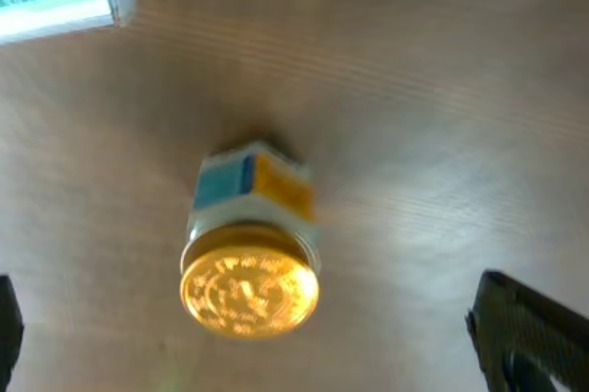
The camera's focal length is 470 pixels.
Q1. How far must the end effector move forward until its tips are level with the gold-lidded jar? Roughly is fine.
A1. 3 centimeters

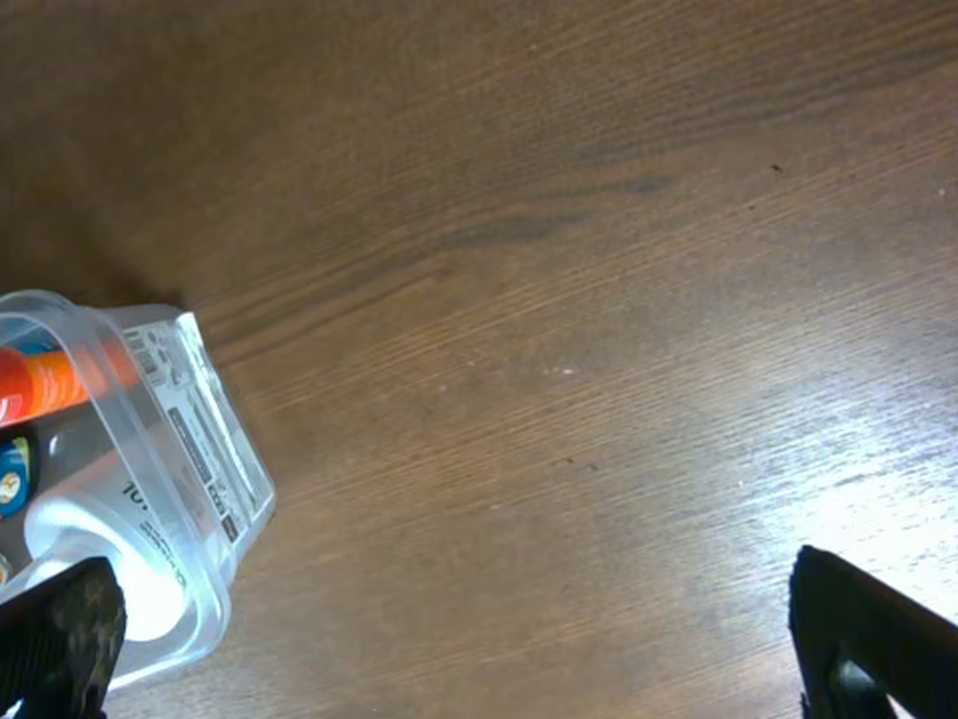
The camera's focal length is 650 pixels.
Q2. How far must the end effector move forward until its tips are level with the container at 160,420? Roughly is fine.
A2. 12 centimeters

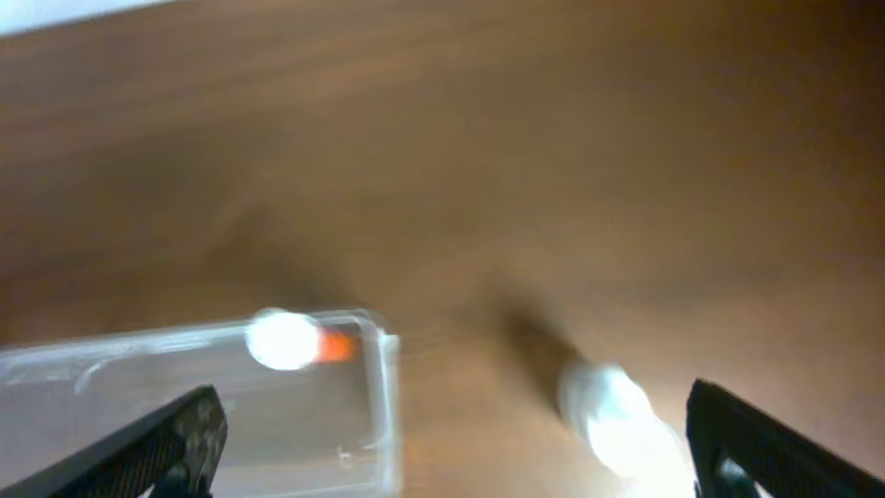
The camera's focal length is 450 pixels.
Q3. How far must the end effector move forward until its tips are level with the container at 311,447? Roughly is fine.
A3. 21 centimeters

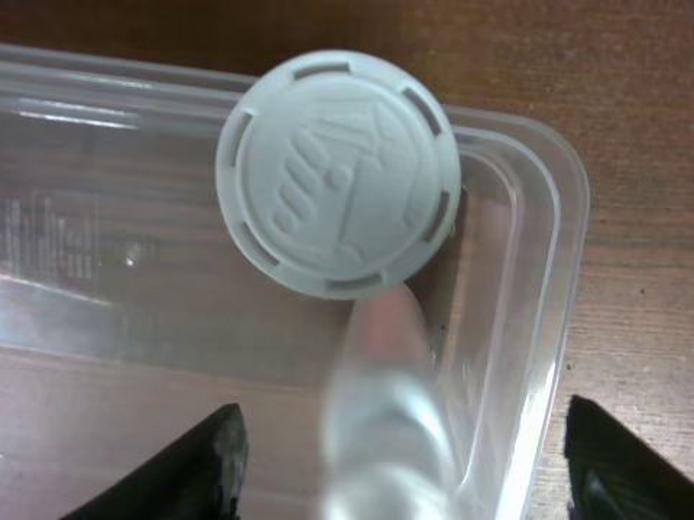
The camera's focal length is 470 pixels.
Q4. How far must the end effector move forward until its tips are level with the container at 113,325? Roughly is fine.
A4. 12 centimeters

